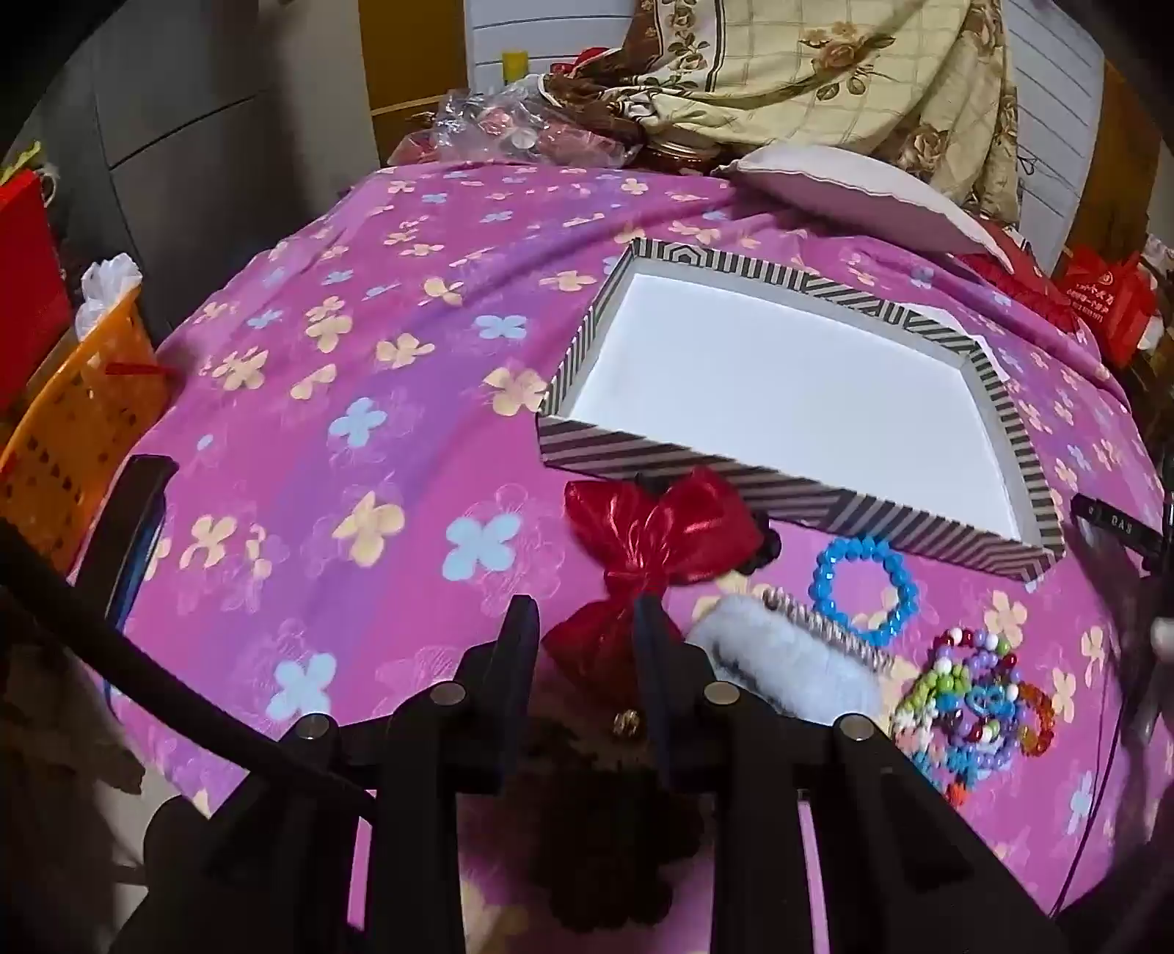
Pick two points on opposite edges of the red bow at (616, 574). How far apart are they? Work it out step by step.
True span: about 9.9 cm
Endpoints: (552, 657), (700, 467)
Span in pixels = sqrt((700 - 552)^2 + (657 - 467)^2) = 241 px
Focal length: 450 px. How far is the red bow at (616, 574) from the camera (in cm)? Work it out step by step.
Depth = focal length * true span / span in pixels = 450 * 9.9 / 241 = 18.5 cm
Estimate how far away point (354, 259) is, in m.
0.412
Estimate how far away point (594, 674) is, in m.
0.160
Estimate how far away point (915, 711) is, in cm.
14.7
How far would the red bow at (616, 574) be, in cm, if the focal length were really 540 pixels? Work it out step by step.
Depth = focal length * true span / span in pixels = 540 * 9.9 / 241 = 22.2 cm
